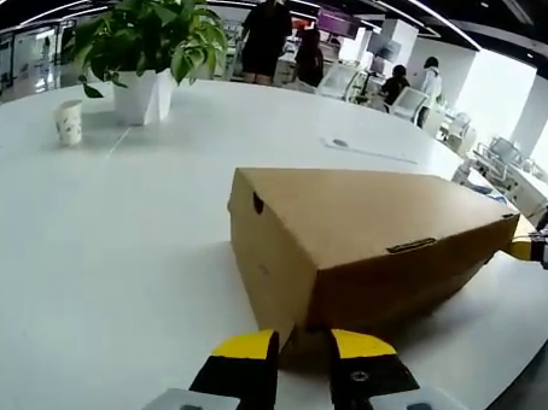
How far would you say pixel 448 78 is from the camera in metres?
4.369

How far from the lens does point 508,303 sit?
0.252 metres

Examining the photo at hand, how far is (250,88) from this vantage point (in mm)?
935

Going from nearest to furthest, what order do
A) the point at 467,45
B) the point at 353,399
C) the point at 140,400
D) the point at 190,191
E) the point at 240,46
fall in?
the point at 353,399 → the point at 140,400 → the point at 190,191 → the point at 240,46 → the point at 467,45

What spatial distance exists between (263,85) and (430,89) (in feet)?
7.735

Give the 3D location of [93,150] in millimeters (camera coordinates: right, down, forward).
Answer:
(-347, -108, 389)

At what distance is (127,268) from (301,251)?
199 millimetres

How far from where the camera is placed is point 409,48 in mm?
5119

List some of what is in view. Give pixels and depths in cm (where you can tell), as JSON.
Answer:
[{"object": "box", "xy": [356, 239], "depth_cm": 12.2}, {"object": "white table", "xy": [54, 282]}]

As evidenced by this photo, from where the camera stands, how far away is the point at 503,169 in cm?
266.0

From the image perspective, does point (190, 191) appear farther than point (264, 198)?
Yes

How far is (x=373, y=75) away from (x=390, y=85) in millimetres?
773

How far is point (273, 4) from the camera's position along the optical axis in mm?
2060

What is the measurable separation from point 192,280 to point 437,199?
237 millimetres

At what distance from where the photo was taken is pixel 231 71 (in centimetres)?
289.2

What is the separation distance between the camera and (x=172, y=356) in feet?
0.543

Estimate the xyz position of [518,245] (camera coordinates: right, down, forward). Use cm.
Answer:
(29.3, 4.5, 19.8)

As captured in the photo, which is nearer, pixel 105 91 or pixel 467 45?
pixel 105 91
